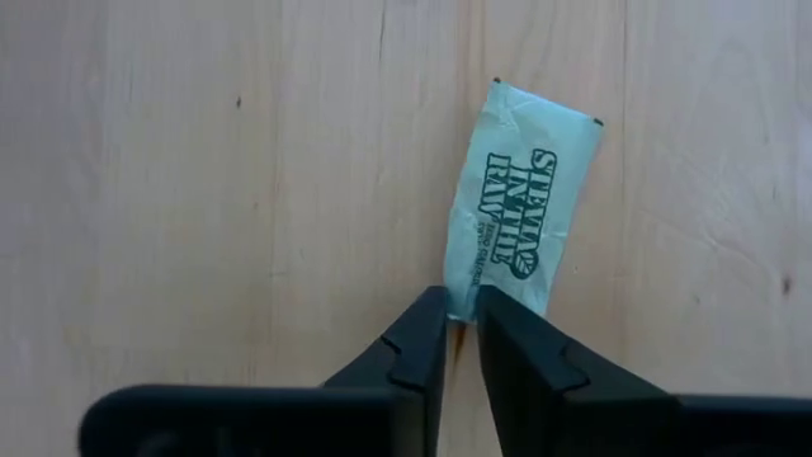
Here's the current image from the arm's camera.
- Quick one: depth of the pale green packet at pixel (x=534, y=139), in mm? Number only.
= 94
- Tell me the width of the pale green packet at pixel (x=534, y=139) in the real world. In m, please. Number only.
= 0.028
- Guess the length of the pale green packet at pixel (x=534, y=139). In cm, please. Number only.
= 4.4
